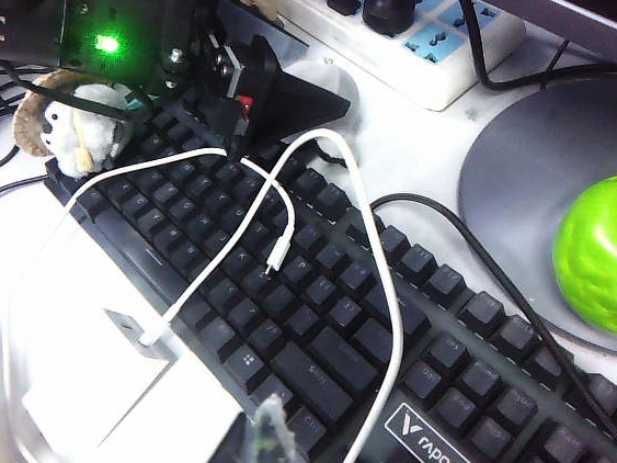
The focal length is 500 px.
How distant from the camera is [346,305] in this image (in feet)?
0.896

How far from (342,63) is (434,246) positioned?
18.6cm

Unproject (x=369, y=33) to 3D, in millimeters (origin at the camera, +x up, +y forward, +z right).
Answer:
(153, 385, 47)

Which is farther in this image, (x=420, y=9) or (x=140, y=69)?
(x=420, y=9)

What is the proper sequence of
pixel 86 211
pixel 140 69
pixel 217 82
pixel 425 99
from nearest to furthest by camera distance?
pixel 217 82
pixel 140 69
pixel 86 211
pixel 425 99

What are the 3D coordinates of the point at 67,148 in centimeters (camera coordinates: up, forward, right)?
(5.3, 31.9, -15.6)

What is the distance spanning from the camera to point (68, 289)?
0.346 metres

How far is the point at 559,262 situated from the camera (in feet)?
0.831

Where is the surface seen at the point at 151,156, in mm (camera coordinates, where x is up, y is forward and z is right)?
(54, 353, -112)

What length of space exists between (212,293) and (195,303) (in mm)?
11

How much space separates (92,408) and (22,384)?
3.29 inches

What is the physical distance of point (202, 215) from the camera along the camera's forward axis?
0.321 m

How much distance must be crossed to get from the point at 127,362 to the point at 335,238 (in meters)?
0.135

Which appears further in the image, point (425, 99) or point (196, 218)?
point (425, 99)

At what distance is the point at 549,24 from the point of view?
222mm

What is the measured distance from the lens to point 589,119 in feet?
1.104

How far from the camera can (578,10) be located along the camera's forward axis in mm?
208

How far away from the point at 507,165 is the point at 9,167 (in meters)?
0.391

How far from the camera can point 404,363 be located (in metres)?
0.260

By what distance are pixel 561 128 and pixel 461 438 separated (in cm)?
21.5

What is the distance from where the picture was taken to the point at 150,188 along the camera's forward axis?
0.338 metres

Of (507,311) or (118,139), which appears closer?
(507,311)

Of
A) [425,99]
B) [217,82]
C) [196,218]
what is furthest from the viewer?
[425,99]
